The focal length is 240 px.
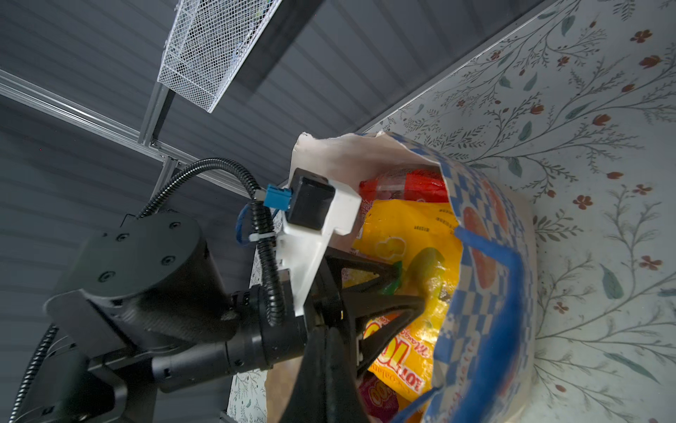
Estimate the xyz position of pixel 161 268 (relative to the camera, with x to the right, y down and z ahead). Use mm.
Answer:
(-86, 30, 124)

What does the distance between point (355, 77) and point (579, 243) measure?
501 millimetres

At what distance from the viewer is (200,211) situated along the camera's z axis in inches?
34.84

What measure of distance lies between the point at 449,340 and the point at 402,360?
8.4 centimetres

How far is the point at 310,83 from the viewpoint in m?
0.60

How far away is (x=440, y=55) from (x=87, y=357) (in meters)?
0.68

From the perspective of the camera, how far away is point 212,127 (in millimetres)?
752

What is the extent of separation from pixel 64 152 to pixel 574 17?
117.6 centimetres

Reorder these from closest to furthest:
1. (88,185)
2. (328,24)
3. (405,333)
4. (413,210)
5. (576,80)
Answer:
1. (405,333)
2. (413,210)
3. (576,80)
4. (328,24)
5. (88,185)

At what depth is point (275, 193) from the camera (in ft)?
0.50

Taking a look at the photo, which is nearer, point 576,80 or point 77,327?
point 77,327

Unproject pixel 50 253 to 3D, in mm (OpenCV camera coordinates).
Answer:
(-705, 115, 604)

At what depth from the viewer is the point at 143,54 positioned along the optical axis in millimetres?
555

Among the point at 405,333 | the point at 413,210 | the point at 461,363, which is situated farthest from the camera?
the point at 413,210

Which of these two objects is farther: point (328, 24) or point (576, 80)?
point (328, 24)

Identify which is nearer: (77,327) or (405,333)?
(77,327)

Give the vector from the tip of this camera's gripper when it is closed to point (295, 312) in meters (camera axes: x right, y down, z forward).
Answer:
(-0.021, 0.022, 0.079)

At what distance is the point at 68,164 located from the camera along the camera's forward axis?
673mm

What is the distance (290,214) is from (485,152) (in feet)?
1.30

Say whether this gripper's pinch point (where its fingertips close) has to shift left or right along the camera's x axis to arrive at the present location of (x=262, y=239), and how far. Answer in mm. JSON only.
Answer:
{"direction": "left", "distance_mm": 41}

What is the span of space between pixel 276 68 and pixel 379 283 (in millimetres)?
533

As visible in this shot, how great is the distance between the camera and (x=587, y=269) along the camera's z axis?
0.27 m

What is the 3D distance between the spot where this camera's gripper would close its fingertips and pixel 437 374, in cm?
9.2

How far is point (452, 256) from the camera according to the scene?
19.8 cm

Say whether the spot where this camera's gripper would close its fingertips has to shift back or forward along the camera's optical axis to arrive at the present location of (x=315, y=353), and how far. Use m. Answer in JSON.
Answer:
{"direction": "back", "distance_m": 0.017}

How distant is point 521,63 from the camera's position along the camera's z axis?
0.40 m

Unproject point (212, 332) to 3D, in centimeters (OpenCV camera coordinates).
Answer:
(-7.2, 7.5, 15.0)
